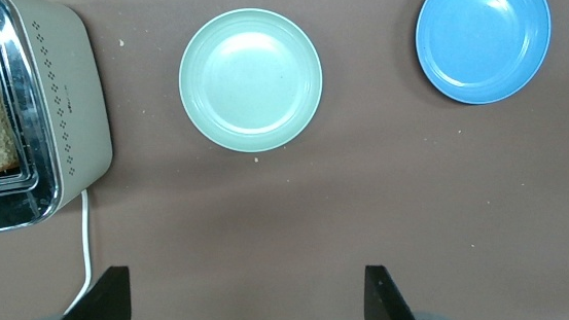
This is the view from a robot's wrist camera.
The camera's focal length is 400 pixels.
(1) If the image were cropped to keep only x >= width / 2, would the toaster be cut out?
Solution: Yes.
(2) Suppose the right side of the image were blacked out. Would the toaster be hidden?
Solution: No.
